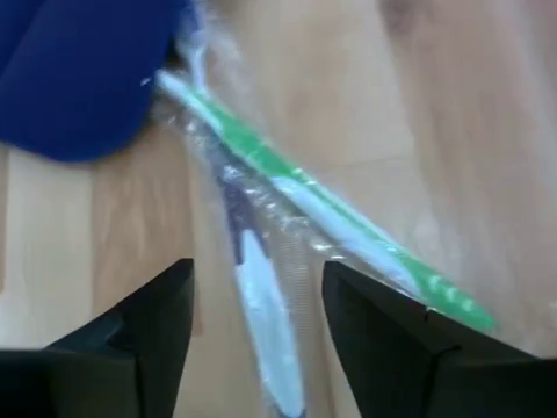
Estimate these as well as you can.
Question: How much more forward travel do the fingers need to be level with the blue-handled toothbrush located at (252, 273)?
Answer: 2.7 cm

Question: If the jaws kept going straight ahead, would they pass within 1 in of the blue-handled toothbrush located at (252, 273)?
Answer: Yes

